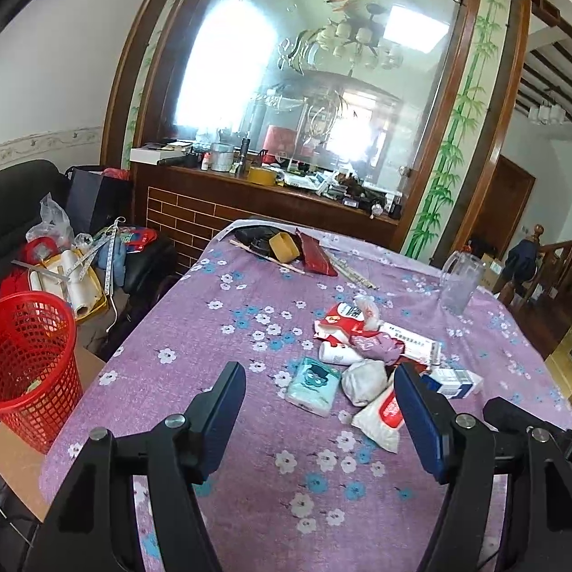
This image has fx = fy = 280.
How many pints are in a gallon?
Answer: Eight pints
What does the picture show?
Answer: Two black gripper jaws reach over a table with a purple flowered cloth, holding a pile of packets and a clear pitcher, with a red basket to the left and a large mirror behind.
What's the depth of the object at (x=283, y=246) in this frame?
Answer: Looks like 0.589 meters.
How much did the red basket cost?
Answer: Can't tell from the photo.
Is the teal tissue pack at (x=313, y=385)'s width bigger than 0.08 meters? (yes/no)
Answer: No.
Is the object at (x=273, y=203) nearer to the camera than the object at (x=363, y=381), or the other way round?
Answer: Should be the object at (x=363, y=381).
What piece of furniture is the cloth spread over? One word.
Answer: Table
